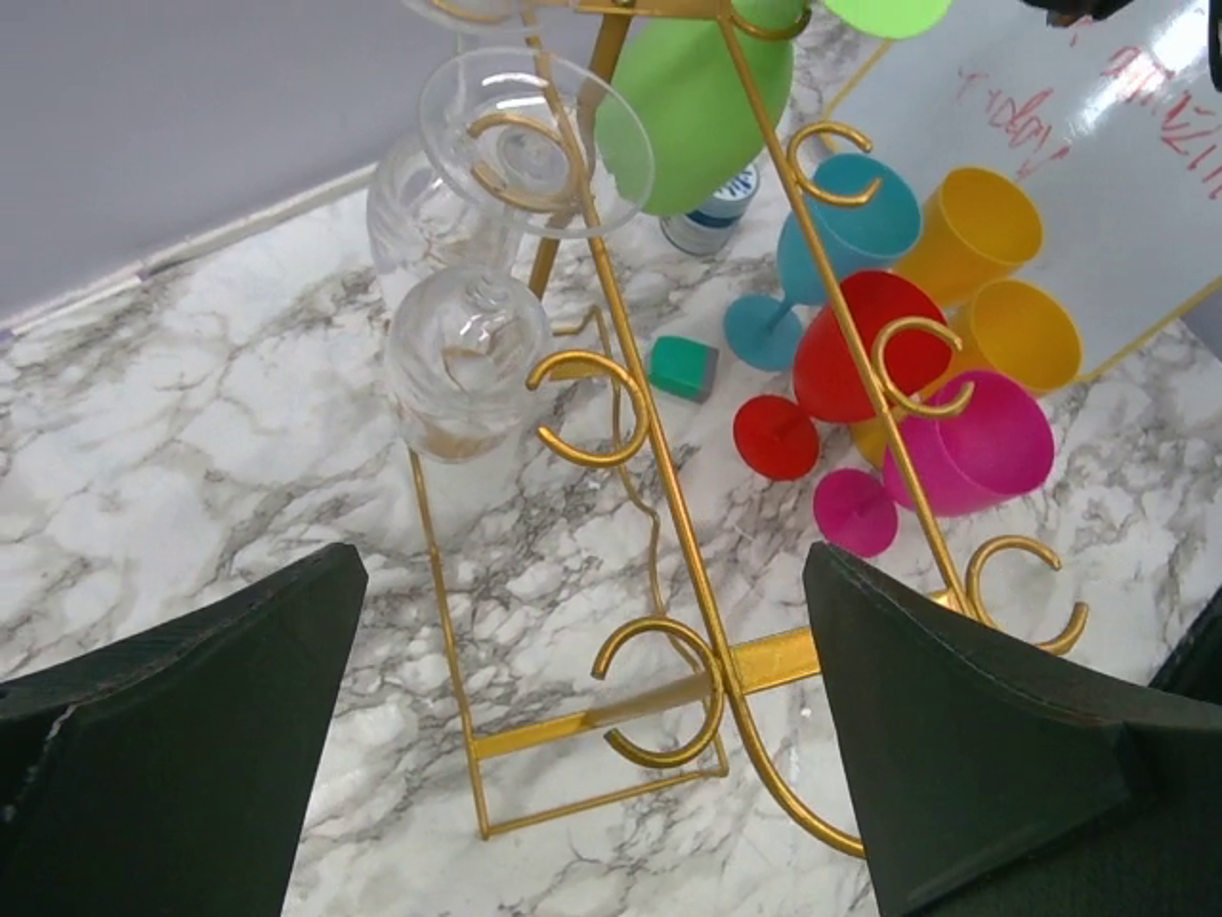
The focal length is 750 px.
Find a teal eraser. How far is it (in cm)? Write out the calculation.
Position in the image: (680, 362)
Edges: (675, 395), (689, 339)
Size in the image = √((689 - 675)² + (395 - 339)²) = 58 px
Actual size ≈ 4.6 cm
Depth = focal length × actual size / size in the image = 750 × 4.6 / 58 = 59.5 cm
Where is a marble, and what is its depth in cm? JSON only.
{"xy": [197, 425], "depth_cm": 50.3}
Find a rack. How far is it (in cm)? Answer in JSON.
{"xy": [732, 673], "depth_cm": 18.0}
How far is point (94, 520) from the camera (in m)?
0.47
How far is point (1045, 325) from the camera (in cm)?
51.4
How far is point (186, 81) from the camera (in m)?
0.45
